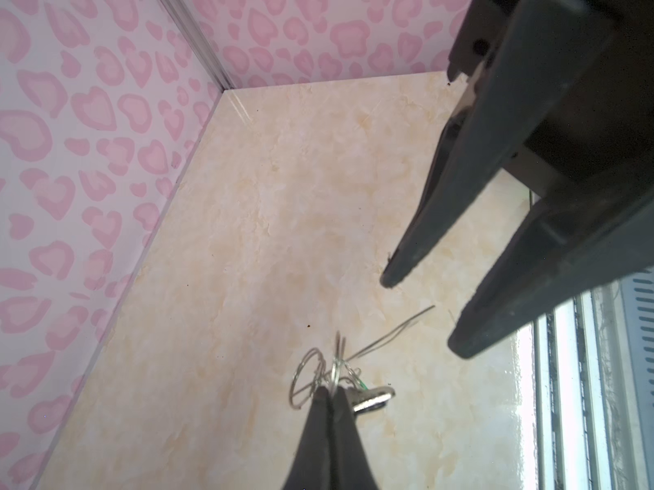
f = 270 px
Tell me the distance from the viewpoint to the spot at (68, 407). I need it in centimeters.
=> around 51.2 centimeters
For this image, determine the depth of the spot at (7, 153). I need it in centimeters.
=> around 41.4 centimeters
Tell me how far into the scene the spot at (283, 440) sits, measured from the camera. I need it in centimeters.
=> around 38.0 centimeters
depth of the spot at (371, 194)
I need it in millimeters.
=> around 496 millimeters
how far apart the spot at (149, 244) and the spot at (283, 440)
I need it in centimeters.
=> around 48.4 centimeters
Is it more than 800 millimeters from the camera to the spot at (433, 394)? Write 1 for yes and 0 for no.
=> 0
